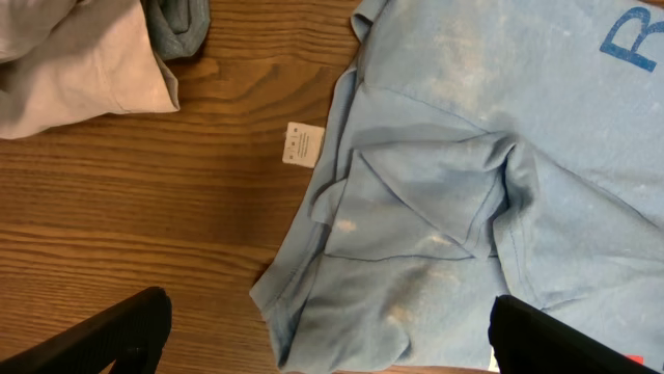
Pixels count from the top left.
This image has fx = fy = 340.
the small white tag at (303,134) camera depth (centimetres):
21.7
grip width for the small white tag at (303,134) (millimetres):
23
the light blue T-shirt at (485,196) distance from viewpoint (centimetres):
19.6
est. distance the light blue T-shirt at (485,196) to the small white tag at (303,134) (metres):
0.117
